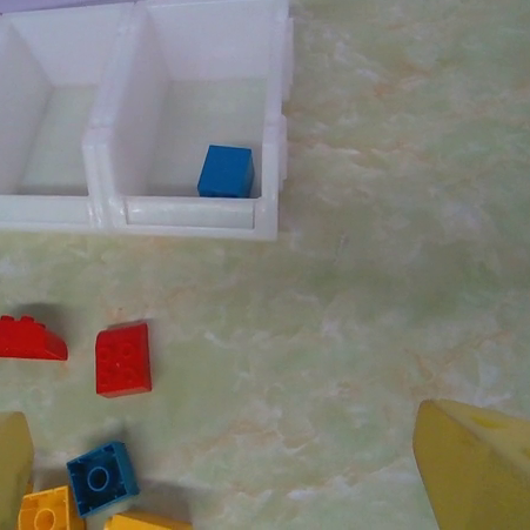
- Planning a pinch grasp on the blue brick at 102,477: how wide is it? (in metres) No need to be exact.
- Approximately 0.04 metres
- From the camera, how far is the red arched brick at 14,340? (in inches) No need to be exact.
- Approximately 12 inches
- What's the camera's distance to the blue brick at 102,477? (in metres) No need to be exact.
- Approximately 0.28 metres
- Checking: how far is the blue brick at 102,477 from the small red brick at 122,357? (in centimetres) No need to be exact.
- Approximately 7 centimetres
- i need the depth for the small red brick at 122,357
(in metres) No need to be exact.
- Approximately 0.30 metres
